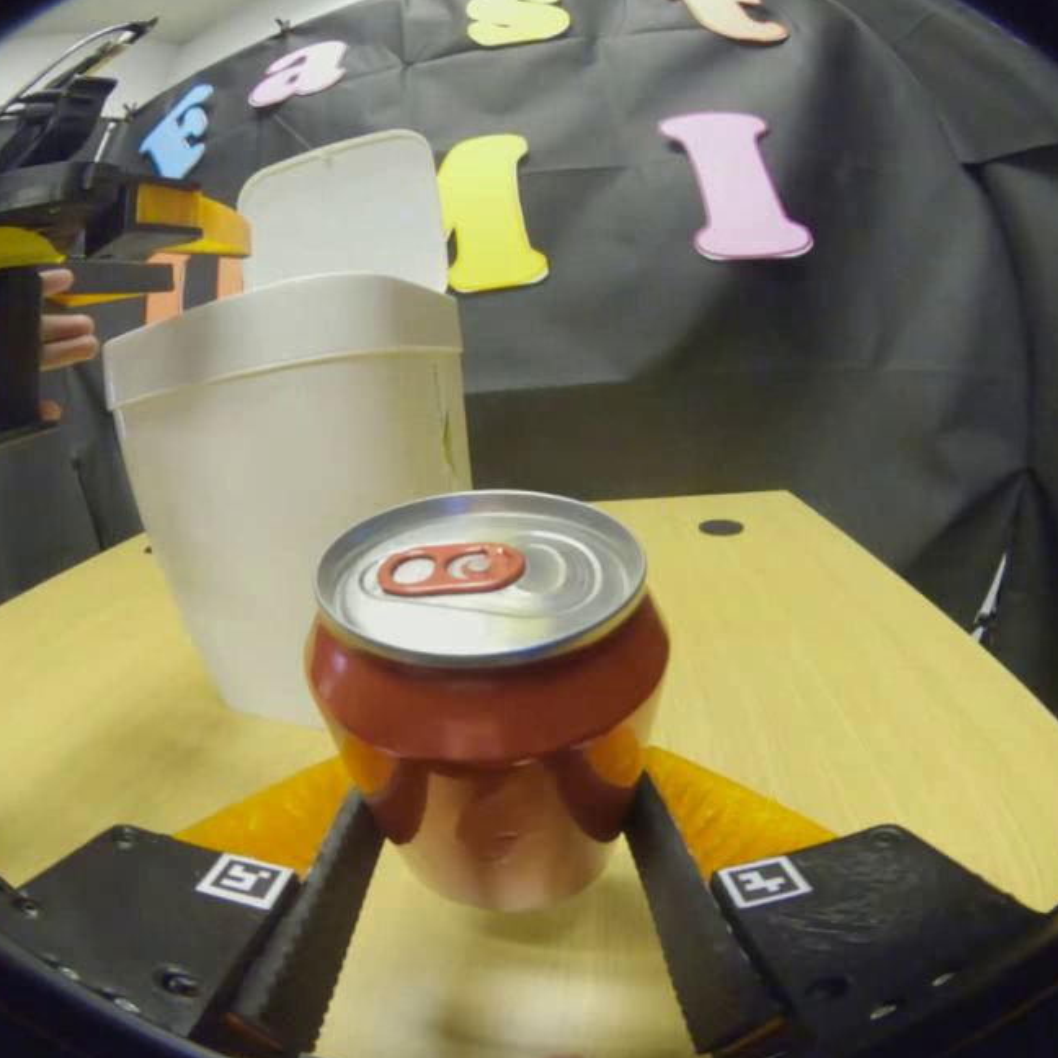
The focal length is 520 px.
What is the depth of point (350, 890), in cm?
7.9
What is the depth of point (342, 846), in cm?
8.4
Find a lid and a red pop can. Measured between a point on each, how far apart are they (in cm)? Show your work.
Lid: at (485, 578), depth ≈ 8.3 cm
Red pop can: at (485, 655), depth ≈ 6.8 cm
Difference across the image ≈ 1.0 cm
Depth difference = 8.3 − 6.8 = 1.5 cm
Total distance = √(difference across the image² + depth difference²) = √(1.0² + 1.5²) = 1.8 cm
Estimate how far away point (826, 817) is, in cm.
18.1
